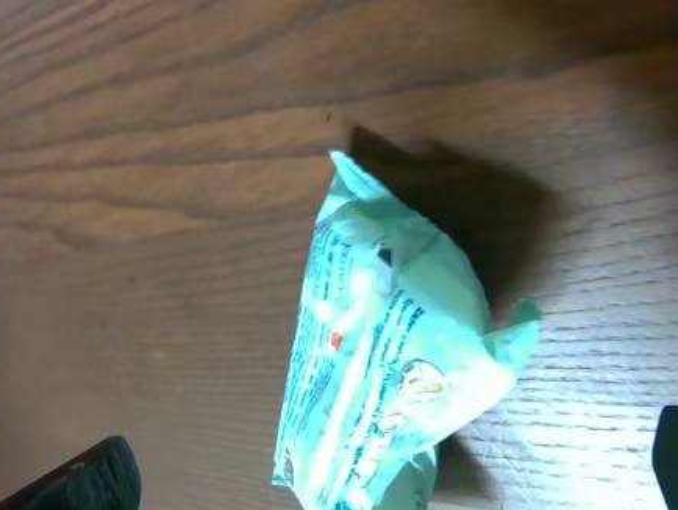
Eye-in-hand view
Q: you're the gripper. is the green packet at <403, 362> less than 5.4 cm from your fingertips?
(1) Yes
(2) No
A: 1
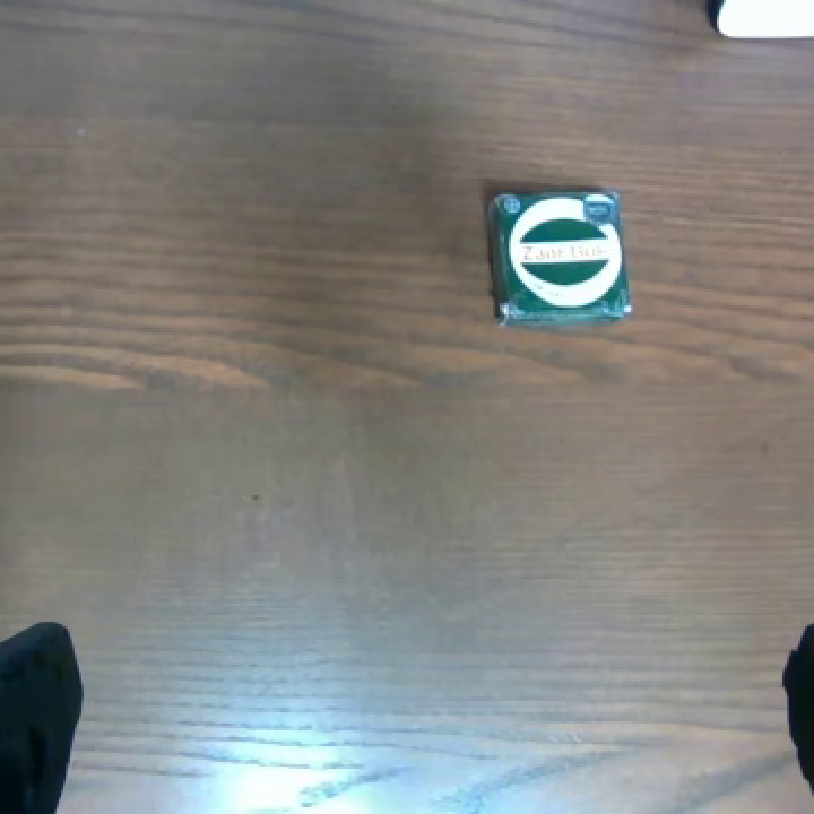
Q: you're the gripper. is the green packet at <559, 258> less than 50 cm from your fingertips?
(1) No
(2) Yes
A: 2
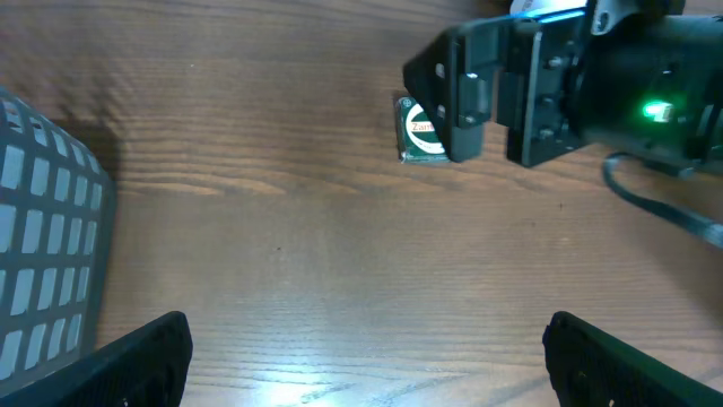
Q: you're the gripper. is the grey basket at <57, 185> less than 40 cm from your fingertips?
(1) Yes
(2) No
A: 1
